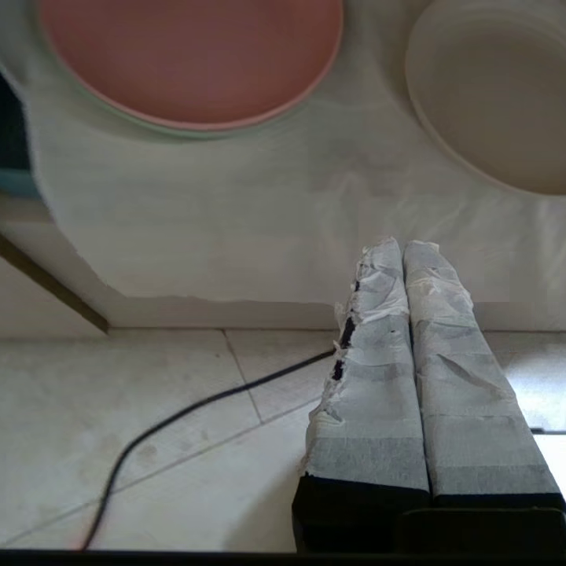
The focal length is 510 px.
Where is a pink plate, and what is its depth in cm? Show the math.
Location: (203, 64)
Edges: (66, 65), (330, 65)
Size in pixels = 330 - 66 = 264 px
True size ~ 16.8 cm
Depth = focal length * true size / size in pixels = 510 * 16.8 / 264 = 32.5 cm
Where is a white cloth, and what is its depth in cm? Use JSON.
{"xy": [234, 218], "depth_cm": 37.9}
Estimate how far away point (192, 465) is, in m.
0.738
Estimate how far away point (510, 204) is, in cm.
40.4
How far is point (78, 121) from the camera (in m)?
0.319
